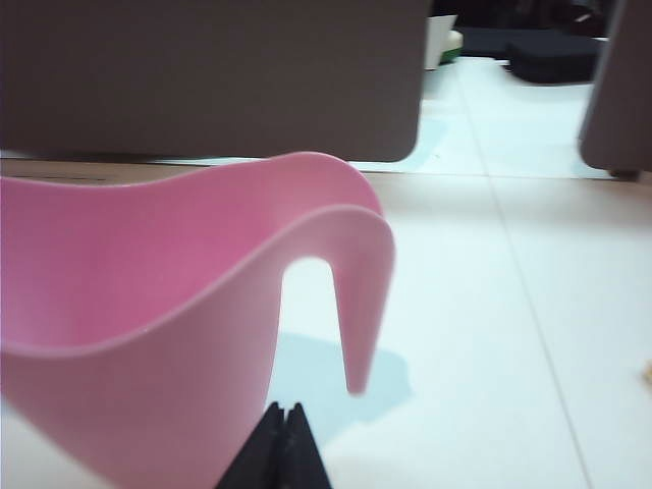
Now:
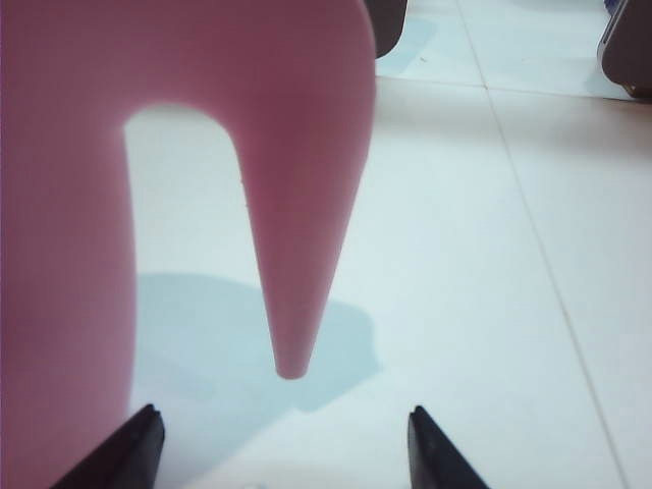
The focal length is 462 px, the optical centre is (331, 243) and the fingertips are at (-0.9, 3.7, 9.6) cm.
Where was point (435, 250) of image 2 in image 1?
[451, 309]
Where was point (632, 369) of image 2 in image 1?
[592, 387]
